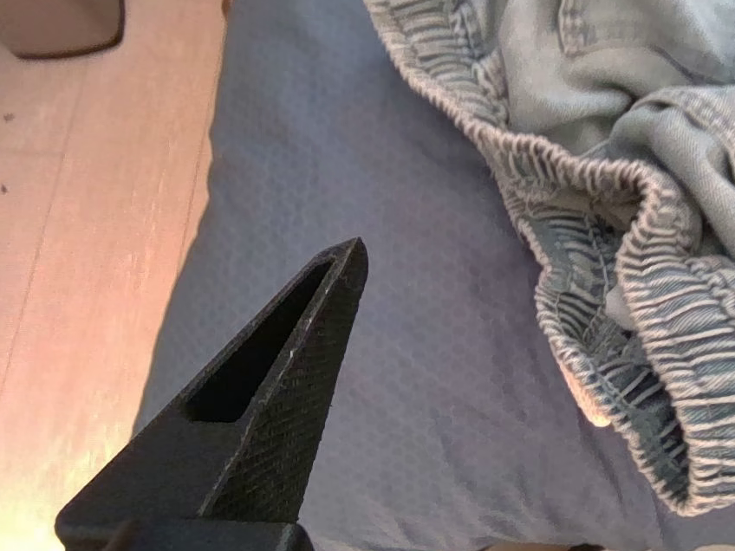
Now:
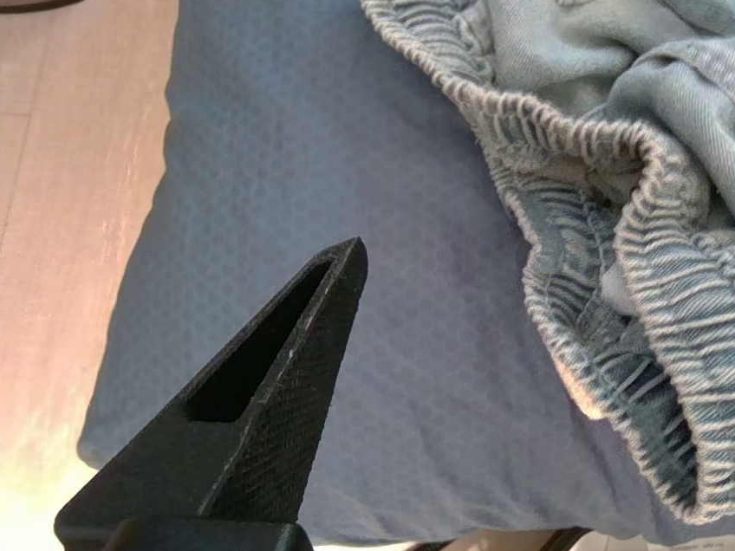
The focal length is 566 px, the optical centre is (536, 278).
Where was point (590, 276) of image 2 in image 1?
[595, 294]
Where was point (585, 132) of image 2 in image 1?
[589, 169]
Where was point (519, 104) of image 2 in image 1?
[531, 145]
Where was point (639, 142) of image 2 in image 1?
[637, 178]
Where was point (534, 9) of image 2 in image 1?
[542, 58]
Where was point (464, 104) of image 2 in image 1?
[482, 143]
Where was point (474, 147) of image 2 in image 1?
[489, 180]
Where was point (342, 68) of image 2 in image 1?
[371, 111]
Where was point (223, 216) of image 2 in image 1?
[264, 243]
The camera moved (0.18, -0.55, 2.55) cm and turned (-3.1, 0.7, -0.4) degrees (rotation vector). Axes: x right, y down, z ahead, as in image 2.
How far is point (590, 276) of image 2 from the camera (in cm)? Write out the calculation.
Match in image 1: (595, 294)
Lens distortion: small
Without the rotation = (595, 294) rotated by (3.1, -0.7, 0.4) degrees = (588, 264)
Parallax in y = 264 − 276 = -12 px
Pixels from centre = 264 − 278 = -14 px
Depth = (focal length × move down − pixels from centre × move ahead) / parallax = (566 × (-0.55) − (-14) × 2.55) / (-12) = (-311.3 − (-35.7)) / (-12) = -275.6 / (-12) = 23.0 cm
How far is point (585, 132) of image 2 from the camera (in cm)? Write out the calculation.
Match in image 1: (589, 169)
Lens distortion: small
Without the rotation = (589, 169) rotated by (3.1, -0.7, 0.4) degrees = (583, 137)
Parallax in y = 137 − 132 = 5 px, too small to triangulate
Depth ≈ 19.5 cm
